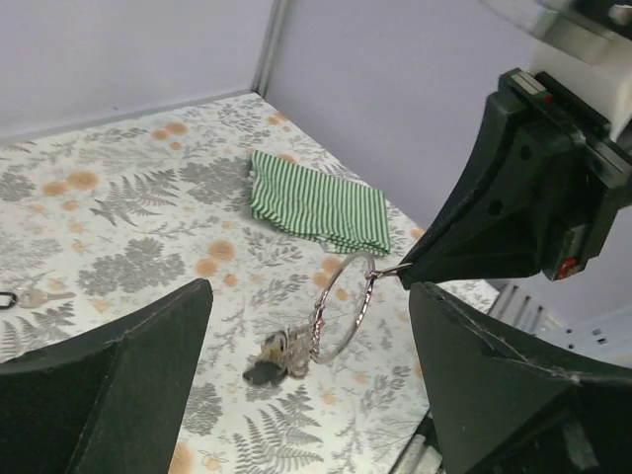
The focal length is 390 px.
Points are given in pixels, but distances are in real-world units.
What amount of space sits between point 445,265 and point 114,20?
659 millimetres

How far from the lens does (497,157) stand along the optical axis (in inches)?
7.33

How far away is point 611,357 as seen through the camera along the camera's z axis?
0.39 meters

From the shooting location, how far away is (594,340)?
1.323 ft

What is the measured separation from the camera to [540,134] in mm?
162

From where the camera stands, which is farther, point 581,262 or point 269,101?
point 269,101

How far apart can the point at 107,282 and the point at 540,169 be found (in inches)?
19.51

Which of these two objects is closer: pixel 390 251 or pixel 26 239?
pixel 26 239

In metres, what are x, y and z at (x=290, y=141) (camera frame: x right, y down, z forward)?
(-0.060, -0.219, 0.836)

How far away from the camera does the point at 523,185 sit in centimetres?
17.2

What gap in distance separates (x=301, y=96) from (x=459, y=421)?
2.941 ft

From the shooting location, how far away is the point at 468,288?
71.9cm

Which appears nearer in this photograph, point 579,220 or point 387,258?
point 579,220

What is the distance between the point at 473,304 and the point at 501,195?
0.56 meters

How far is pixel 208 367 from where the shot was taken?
46.2cm

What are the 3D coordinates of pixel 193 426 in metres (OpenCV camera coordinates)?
(-0.136, 0.200, 0.415)

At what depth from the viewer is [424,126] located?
0.75 m

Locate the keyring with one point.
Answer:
(361, 296)
